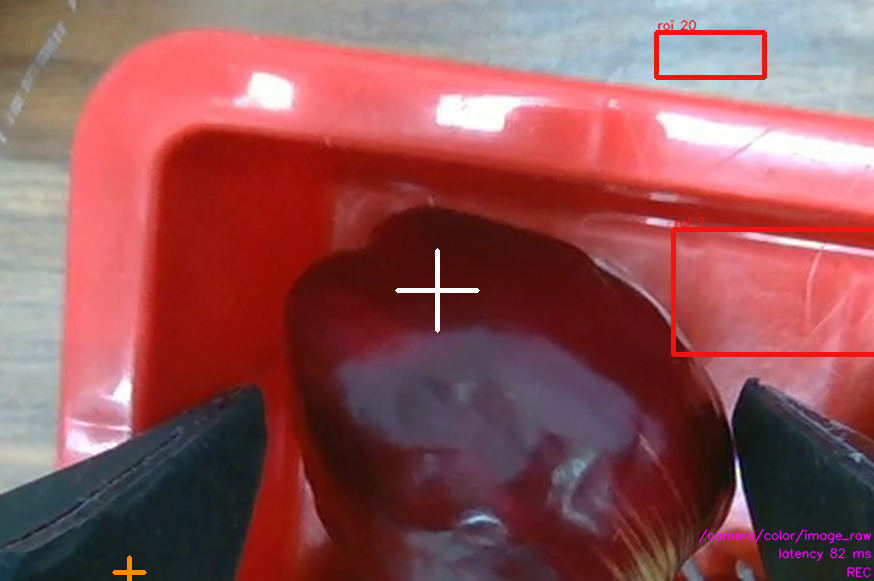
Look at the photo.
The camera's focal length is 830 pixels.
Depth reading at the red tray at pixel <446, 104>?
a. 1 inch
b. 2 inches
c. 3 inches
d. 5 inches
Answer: d
